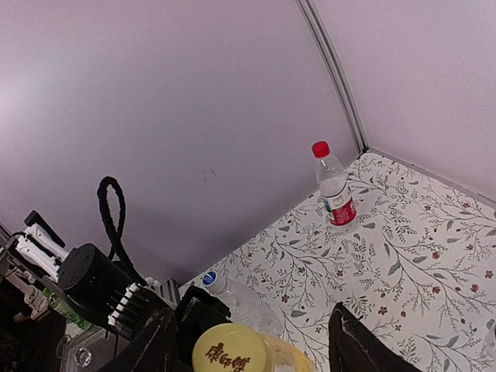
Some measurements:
Q: To place a cup beside the red-white-label bottle at (335, 190) on the side away from the cap at (233, 351), should it go left or right of the red-white-label bottle at (335, 190) in the image?
A: right
Q: If the red-white-label bottle at (335, 190) slid a bit leftward in the camera's view, would the room between it and the gripper become smaller or larger?
A: smaller
Q: If the picture were flipped upside down, would the cap at (233, 351) be below the red-white-label bottle at (335, 190)?
A: no
Q: Advising a photographer using on-camera flash on two matching objects: which risks being overexposed, the red-white-label bottle at (335, 190) or the cap at (233, 351)?
A: the cap
